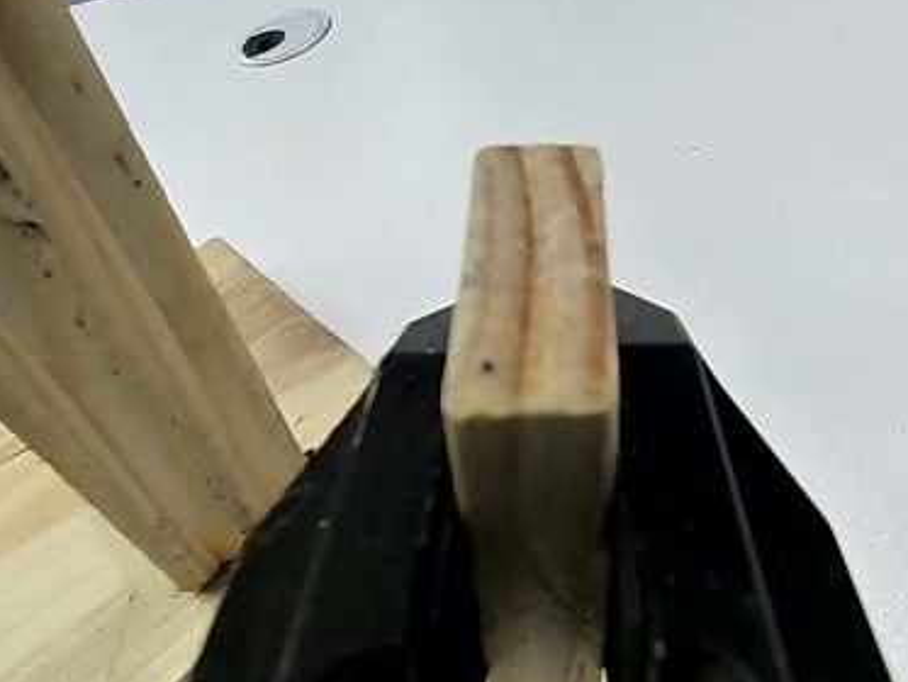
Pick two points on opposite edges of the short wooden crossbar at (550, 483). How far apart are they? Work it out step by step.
True size ≈ 1.3 cm
Opposite edges: (454, 483), (612, 483)
Size in the image = 612 - 454 = 158 px
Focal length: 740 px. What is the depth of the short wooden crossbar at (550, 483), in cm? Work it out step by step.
Distance from the camera = focal length × true size / size in the image = 740 × 1.3 / 158 = 6.1 cm
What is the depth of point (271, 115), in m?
0.340
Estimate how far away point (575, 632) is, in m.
0.072
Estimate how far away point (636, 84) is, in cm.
28.7
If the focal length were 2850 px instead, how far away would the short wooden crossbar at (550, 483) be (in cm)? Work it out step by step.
Distance from the camera = focal length × true size / size in the image = 2850 × 1.3 / 158 = 23.4 cm
